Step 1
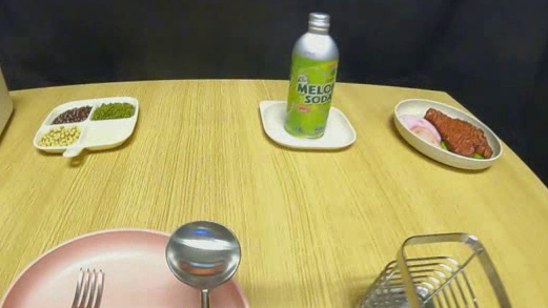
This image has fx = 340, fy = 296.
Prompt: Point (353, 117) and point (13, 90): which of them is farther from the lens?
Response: point (13, 90)

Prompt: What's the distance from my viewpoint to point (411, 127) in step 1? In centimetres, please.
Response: 51.6

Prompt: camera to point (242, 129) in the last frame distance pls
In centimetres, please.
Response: 50.7

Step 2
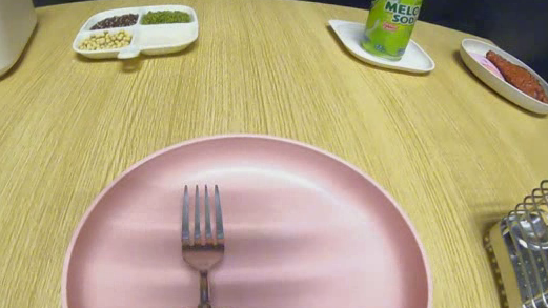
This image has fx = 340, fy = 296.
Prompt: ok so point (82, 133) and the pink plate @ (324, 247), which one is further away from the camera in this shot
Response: point (82, 133)

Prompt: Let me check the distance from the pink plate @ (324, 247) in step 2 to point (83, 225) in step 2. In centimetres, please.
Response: 14.1

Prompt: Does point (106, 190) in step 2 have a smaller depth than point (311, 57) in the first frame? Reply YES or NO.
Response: YES

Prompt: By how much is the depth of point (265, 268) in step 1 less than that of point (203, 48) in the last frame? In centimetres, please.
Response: 10.2

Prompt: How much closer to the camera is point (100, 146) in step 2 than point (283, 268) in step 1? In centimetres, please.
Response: 4.3

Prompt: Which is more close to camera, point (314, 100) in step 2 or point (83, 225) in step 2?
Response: point (83, 225) in step 2

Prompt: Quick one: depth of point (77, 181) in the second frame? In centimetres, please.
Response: 21.7

